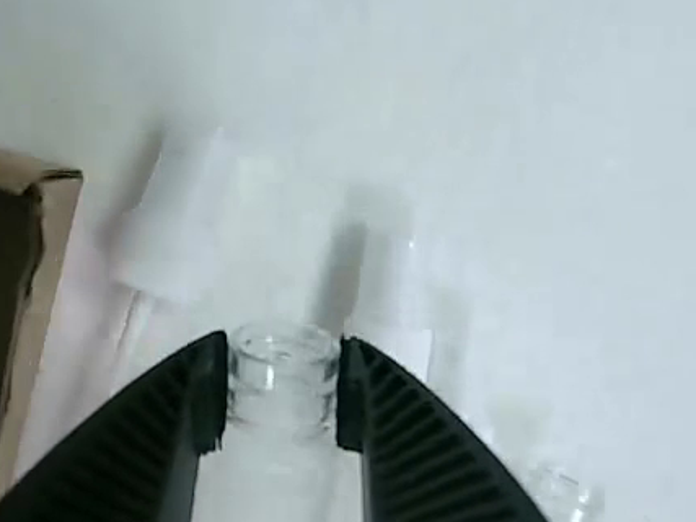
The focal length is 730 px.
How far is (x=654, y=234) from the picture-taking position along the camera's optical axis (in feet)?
0.64

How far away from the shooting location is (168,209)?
0.18 m

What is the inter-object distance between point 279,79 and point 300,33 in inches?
0.46

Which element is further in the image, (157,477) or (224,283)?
(224,283)

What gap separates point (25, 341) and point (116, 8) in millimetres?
79

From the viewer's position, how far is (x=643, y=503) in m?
0.20

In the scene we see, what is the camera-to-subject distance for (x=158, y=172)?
17.5cm

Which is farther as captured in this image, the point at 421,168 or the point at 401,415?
the point at 421,168

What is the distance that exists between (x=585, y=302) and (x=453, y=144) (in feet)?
0.18

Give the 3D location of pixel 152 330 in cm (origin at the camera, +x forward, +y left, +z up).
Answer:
(18.0, 4.9, -1.7)

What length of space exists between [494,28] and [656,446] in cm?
11.9

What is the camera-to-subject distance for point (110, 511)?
3.55 inches

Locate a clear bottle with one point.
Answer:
[286, 359]

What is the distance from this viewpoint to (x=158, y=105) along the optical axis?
17.3 centimetres

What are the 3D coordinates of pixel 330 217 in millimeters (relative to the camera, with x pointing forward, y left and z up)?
(181, 4, 11)

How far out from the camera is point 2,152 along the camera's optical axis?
0.17 metres

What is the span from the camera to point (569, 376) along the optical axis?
0.649 feet
